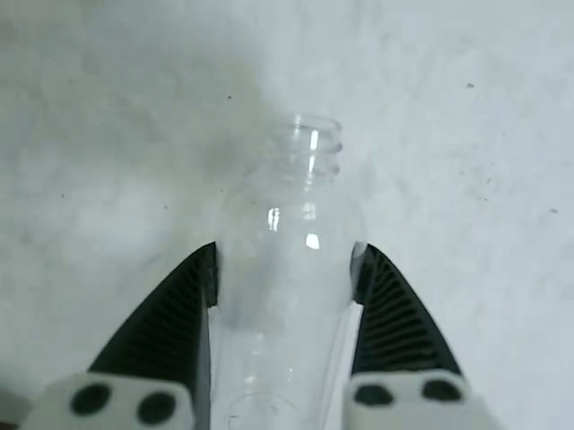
Estimate the camera's range to pixel (x=183, y=157). Round it. That's 6 in.
When you look at this photo, can you tell me which of the two, pixel (x=187, y=349) or pixel (x=294, y=64), is positioned farther away from the camera that took it? Looks like pixel (x=294, y=64).
Say which is more distant from the camera: pixel (x=516, y=237) or pixel (x=105, y=30). Pixel (x=516, y=237), it's more distant.
Range to pixel (x=71, y=229)? Round it. Approximately 6 in.
Range to pixel (x=473, y=292)? Round it. I'd estimate 7 in.
